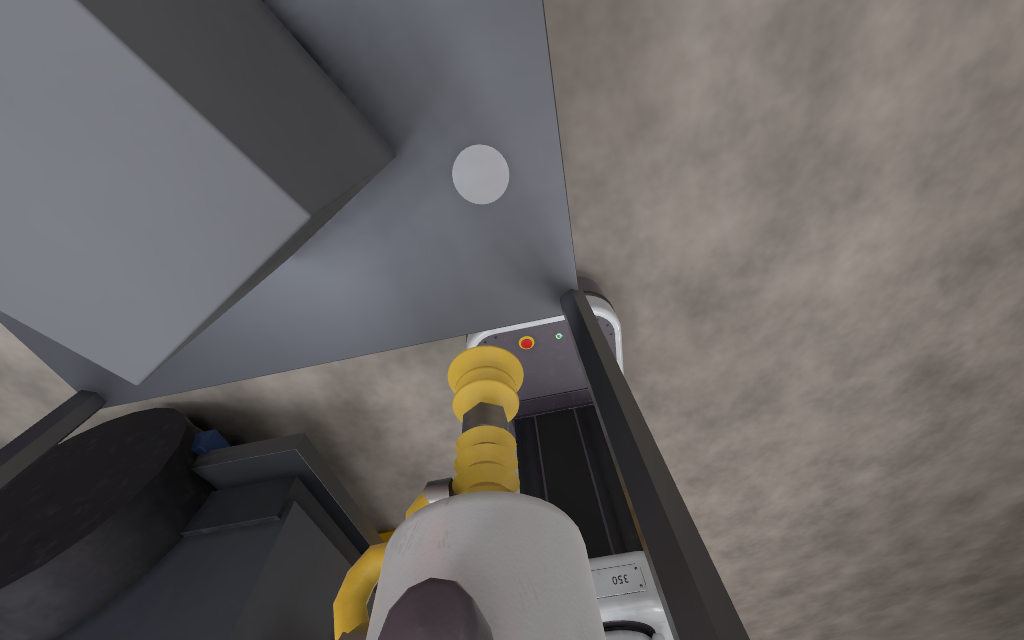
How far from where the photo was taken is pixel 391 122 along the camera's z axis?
0.367m

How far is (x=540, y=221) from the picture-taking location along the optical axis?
42.7cm

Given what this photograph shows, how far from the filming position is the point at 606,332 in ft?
3.681

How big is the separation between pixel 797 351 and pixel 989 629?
4513 mm

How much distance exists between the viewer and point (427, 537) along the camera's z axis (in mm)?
62

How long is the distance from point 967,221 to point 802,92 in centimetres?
83.2

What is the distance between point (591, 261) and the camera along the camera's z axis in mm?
1271

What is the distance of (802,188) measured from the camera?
1181 millimetres

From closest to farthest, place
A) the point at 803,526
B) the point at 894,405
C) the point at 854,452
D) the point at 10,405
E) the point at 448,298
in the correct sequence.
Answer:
the point at 448,298 → the point at 10,405 → the point at 894,405 → the point at 854,452 → the point at 803,526

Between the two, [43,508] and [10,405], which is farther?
[10,405]

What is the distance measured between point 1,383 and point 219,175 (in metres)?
2.159

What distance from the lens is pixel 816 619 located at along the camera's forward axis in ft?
9.926

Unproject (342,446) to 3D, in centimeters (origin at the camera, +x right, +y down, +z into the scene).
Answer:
(-75.8, 56.6, 167.2)

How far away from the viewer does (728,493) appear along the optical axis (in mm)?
2031

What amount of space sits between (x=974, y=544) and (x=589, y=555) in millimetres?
3476

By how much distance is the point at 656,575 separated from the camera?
20.6cm

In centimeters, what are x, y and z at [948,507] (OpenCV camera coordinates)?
(261.1, 112.1, 223.6)

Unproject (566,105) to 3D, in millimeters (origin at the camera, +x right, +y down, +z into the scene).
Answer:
(149, -588, 1024)

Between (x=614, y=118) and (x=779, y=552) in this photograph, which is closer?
(x=614, y=118)

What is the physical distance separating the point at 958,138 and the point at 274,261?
1816 millimetres

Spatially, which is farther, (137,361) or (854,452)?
(854,452)

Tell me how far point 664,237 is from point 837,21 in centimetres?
65.6

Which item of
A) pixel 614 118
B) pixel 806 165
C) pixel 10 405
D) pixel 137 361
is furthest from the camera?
pixel 10 405
